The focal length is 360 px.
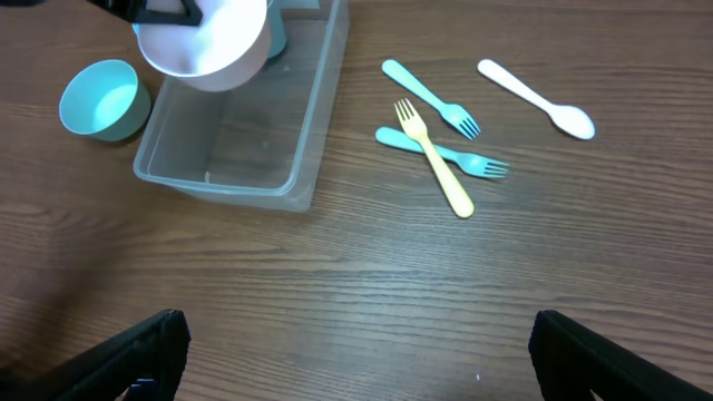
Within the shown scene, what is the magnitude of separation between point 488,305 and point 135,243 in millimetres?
437

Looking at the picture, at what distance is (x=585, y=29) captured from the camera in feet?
1.492

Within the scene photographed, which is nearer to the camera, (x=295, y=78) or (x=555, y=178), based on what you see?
(x=555, y=178)

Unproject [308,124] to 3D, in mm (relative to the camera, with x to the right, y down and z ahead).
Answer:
(-46, -76, 366)

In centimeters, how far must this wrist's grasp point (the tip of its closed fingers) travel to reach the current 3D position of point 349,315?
31.2

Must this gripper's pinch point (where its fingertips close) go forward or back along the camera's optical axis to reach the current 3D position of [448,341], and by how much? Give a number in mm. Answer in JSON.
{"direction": "forward", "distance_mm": 274}

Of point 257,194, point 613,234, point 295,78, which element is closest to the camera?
point 257,194

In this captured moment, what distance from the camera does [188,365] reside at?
0.405 metres

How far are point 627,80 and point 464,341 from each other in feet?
1.181

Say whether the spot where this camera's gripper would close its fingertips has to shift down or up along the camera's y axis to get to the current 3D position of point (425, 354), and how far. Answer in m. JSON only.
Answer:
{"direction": "down", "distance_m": 0.124}

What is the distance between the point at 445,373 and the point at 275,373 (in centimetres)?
17.8

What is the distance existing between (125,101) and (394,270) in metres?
0.474

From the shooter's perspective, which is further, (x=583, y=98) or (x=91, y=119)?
(x=91, y=119)

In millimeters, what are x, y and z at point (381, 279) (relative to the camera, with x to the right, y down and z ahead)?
(31, 88, 400)

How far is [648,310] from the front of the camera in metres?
0.347

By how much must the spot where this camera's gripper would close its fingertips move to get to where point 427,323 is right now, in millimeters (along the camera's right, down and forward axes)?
(77, 95, 282)

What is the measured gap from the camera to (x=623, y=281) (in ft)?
1.175

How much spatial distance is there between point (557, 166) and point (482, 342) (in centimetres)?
21.2

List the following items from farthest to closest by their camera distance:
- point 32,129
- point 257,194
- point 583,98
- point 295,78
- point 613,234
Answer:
point 32,129 → point 295,78 → point 583,98 → point 613,234 → point 257,194

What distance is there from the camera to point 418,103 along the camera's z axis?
1.517 ft

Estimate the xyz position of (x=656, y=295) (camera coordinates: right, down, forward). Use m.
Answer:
(0.296, 0.094, 0.349)

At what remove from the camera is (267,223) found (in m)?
0.445

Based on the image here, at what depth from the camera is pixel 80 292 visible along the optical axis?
45.8 centimetres

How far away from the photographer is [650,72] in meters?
0.422

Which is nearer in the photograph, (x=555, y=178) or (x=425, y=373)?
(x=425, y=373)

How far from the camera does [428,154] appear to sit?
42.1 cm

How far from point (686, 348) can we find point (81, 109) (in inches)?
30.76
